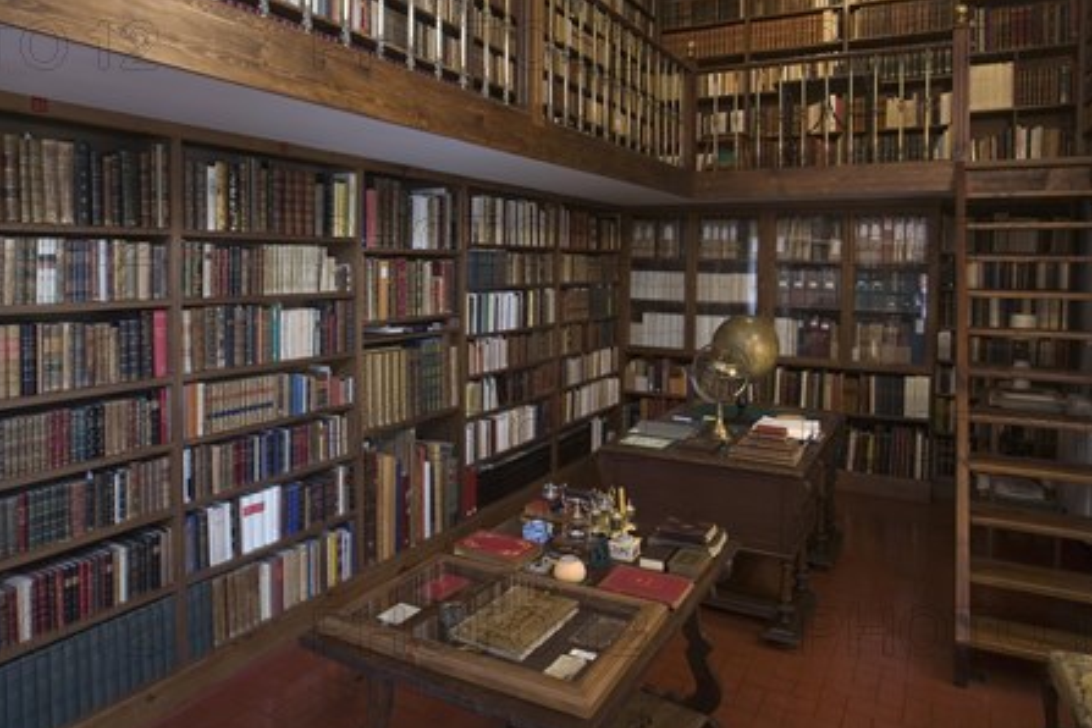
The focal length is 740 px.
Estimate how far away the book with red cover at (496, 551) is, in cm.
218.4
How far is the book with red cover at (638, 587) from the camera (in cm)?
197.3
